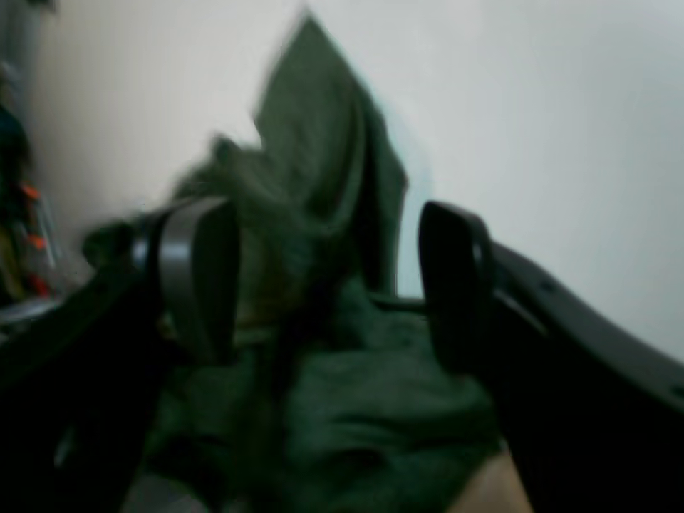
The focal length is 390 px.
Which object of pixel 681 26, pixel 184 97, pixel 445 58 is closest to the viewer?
pixel 681 26

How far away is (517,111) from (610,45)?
0.077 feet

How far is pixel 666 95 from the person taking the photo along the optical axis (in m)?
0.088

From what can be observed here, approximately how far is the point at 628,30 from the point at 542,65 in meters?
0.018

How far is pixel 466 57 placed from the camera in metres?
0.117

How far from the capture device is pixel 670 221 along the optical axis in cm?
9.0

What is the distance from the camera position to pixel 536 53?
0.341ft

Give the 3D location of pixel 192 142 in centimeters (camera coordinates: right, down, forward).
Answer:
(-9.0, -6.9, 23.2)

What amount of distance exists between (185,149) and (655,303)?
9.42 inches

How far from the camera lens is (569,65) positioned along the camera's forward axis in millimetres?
100

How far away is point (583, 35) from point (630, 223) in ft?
0.155

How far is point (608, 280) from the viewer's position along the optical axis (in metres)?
0.100

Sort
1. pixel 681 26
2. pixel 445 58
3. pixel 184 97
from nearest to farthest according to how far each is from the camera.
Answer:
pixel 681 26, pixel 445 58, pixel 184 97

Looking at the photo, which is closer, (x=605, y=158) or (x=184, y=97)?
(x=605, y=158)

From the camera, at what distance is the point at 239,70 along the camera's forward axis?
19.2cm

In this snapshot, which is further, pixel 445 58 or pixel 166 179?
pixel 166 179

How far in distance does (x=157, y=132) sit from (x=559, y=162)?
254 millimetres

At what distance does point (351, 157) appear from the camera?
5.80 inches

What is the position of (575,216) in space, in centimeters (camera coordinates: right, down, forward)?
(6.0, -1.0, 10.3)

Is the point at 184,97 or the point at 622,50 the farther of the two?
the point at 184,97

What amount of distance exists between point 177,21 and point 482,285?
245 millimetres

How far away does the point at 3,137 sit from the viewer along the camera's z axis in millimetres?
695

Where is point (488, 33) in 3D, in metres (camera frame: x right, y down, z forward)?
(0.041, -0.063, 0.112)
